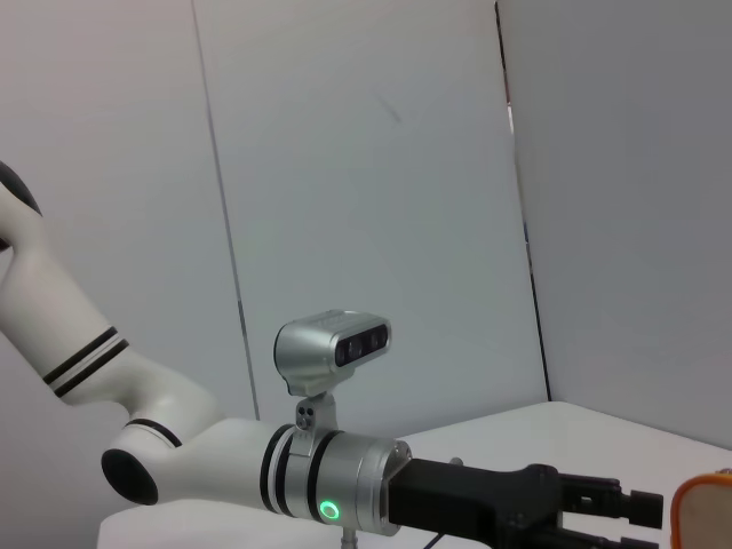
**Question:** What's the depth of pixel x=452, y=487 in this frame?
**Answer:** 43.4 centimeters from the camera.

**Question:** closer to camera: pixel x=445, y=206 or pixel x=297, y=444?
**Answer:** Pixel x=297, y=444 is nearer the lens.

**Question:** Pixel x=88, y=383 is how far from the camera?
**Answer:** Roughly 52.3 centimeters from the viewpoint.

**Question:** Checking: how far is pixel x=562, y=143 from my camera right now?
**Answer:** 94.8 centimeters or so.

